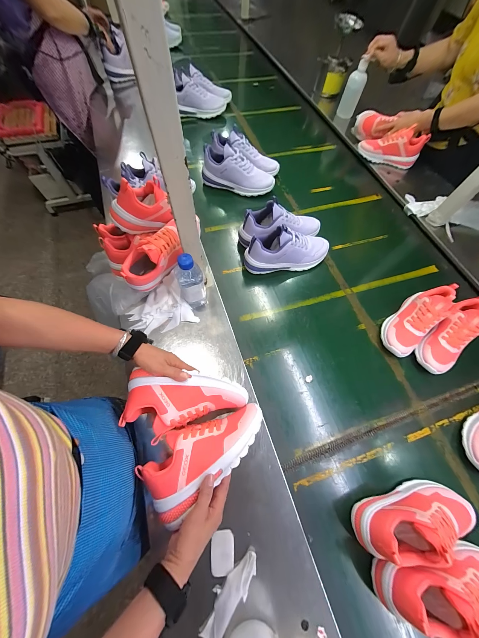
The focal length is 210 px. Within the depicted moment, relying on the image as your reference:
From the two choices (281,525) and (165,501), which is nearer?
(165,501)

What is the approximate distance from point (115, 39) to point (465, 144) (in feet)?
4.649

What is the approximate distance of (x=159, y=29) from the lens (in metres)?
0.196

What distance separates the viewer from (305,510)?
1.419 ft

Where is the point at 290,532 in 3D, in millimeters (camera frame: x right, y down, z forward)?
(96, 398, 400)

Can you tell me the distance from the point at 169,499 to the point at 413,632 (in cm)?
49.7

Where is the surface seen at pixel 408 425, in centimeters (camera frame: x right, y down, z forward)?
(40.1, 25.2, 50.9)

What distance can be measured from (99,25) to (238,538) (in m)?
1.714

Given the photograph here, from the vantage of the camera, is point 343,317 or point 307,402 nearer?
point 307,402

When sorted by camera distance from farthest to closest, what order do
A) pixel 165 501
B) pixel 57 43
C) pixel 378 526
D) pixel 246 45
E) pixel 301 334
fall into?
pixel 246 45, pixel 57 43, pixel 301 334, pixel 378 526, pixel 165 501

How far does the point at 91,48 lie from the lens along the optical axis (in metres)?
0.893

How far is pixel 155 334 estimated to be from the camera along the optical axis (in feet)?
1.777

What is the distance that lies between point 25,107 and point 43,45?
74.2 cm

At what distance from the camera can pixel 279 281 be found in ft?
2.267

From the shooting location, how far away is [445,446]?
49.4cm

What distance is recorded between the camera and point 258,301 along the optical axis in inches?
24.44

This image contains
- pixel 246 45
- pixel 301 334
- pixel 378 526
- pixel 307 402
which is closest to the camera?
pixel 378 526

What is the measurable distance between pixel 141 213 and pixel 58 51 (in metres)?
0.879

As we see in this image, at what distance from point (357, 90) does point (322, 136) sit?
238mm

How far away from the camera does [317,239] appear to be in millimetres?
664

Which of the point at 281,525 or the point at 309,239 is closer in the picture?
the point at 281,525

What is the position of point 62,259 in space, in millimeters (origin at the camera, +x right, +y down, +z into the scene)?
(-1171, -392, 1421)

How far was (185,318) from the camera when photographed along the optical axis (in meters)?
0.553
